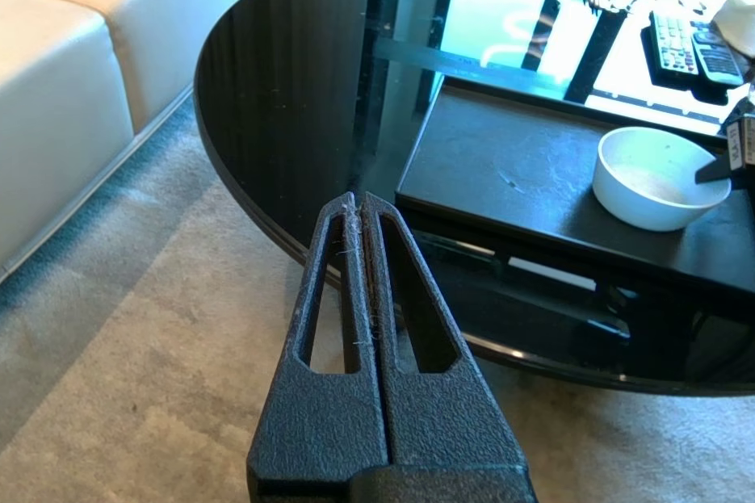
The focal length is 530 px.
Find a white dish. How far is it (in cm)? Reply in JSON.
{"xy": [637, 169], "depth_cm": 56.5}
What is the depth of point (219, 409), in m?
0.835
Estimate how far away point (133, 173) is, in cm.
120.4
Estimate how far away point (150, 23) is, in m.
0.986
